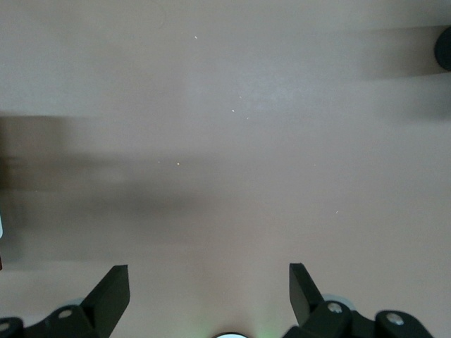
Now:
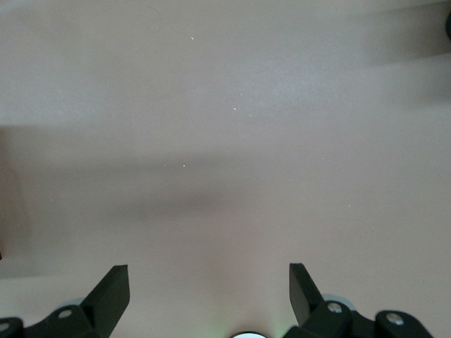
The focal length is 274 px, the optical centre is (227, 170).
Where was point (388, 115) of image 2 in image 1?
[379, 127]
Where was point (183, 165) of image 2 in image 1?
[177, 163]
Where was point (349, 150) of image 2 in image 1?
[341, 159]
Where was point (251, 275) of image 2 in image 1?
[237, 277]
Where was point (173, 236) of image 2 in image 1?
[162, 234]
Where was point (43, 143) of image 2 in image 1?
[31, 131]
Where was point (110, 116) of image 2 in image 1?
[105, 109]
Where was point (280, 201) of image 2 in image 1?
[271, 204]
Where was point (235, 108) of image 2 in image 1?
[233, 110]
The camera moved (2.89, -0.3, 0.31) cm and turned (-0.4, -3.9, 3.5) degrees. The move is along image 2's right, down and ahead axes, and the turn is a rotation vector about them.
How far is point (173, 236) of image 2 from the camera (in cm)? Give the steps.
Match in image 1: (162, 234)
Lens distortion: small
Corrected for the turn = (162, 234) rotated by (0.4, 3.9, -3.5) degrees = (185, 234)
Parallax in x = 185 - 173 = 12 px
Pixels from centre = 185 - 227 = -42 px
Depth = (focal length · move right - pixels from centre · move ahead) / parallax = (274 · 2.89 - (-42) · 0.31) / 12 = (791.86 - (-13.02)) / 12 = 804.88 / 12 = 67.1 cm
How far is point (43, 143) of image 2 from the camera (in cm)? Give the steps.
Match in image 1: (31, 131)
Lens distortion: small
Corrected for the turn = (31, 131) rotated by (0.4, 3.9, -3.5) degrees = (56, 142)
Parallax in x = 56 - 43 = 13 px
Pixels from centre = 56 - 227 = -171 px
Depth = (focal length · move right - pixels from centre · move ahead) / parallax = (274 · 2.89 - (-171) · 0.31) / 13 = (791.86 - (-53.01)) / 13 = 844.87 / 13 = 65.0 cm
